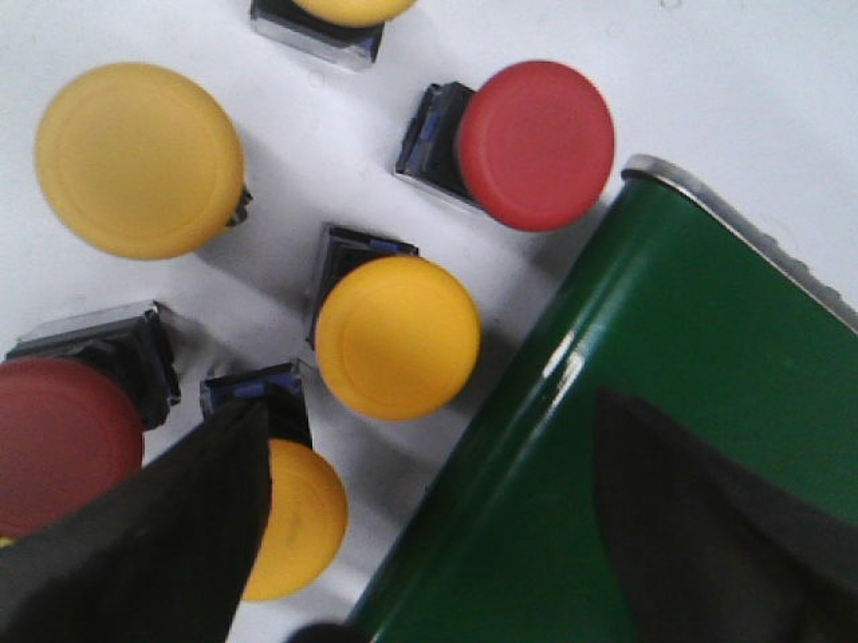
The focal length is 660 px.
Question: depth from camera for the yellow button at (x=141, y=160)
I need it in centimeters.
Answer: 12.9 centimeters

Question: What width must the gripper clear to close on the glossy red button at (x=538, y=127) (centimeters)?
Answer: 3.7 centimeters

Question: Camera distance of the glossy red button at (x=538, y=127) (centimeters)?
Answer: 14.9 centimeters

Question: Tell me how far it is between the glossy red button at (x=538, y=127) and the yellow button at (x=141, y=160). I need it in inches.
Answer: 3.3 inches

